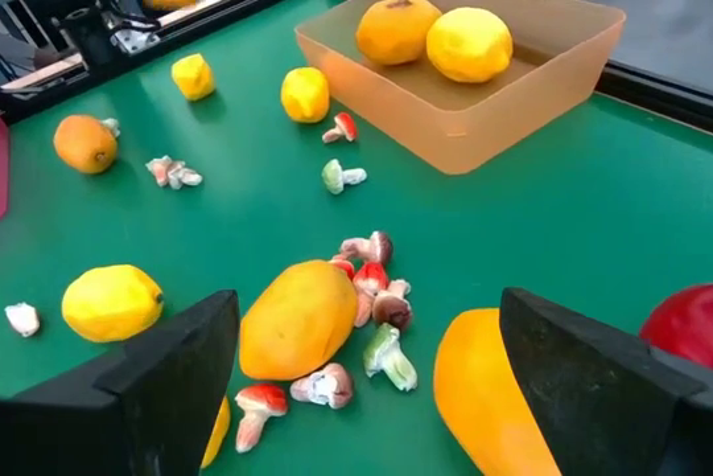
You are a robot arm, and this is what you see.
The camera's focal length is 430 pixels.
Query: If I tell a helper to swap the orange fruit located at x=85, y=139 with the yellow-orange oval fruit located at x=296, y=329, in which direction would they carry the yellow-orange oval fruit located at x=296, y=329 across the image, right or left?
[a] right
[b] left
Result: b
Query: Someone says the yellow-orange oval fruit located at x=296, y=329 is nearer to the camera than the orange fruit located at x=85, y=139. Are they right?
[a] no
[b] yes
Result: b
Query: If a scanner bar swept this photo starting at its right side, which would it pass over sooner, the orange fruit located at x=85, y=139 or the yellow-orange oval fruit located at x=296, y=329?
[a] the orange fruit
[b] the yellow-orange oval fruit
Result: b
